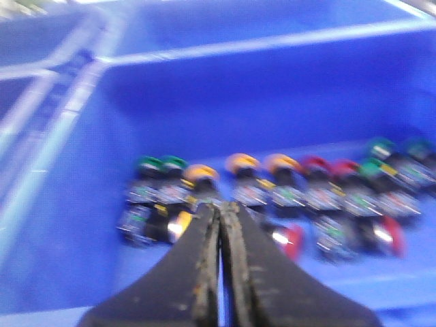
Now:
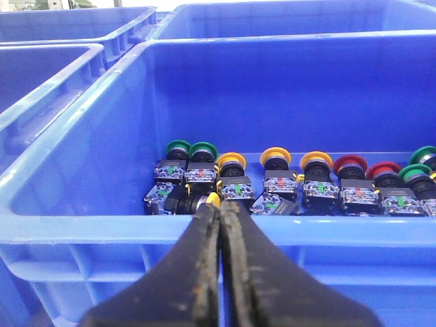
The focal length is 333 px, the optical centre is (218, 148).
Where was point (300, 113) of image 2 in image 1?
[263, 118]
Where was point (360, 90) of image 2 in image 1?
[318, 92]
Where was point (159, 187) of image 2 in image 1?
[132, 212]
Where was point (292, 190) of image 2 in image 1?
[263, 201]
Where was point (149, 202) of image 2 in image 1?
[123, 230]
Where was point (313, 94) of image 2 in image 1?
[274, 99]
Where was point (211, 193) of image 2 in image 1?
[185, 213]
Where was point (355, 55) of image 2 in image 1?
[310, 60]
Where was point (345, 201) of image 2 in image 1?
[313, 208]
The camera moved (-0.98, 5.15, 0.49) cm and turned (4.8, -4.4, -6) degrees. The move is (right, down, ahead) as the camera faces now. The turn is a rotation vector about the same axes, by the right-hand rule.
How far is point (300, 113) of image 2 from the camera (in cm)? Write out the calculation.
Match in image 1: (263, 118)
Lens distortion: small
With the camera's turn undone = (263, 118) rotated by (-4.8, 4.4, 6) degrees = (291, 152)
Disparity in y = 152 - 113 = 39 px
Pixels from centre = 152 - 148 = 4 px
Depth = (focal length * move down - pixels from centre * move ahead) / disparity = (333 * 5.15 - 4 * 0.49) / 39 = (1714.95 - 1.96) / 39 = 1712.99 / 39 = 43.9 cm
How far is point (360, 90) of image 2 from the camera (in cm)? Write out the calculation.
Match in image 1: (318, 92)
Lens distortion: small
With the camera's turn undone = (318, 92) rotated by (-4.8, 4.4, 6) degrees = (349, 131)
Disparity in y = 131 - 90 = 41 px
Pixels from centre = 131 - 148 = -17 px
Depth = (focal length * move down - pixels from centre * move ahead) / disparity = (333 * 5.15 - (-17) * 0.49) / 41 = (1714.95 - (-8.33)) / 41 = 1723.28 / 41 = 42.0 cm
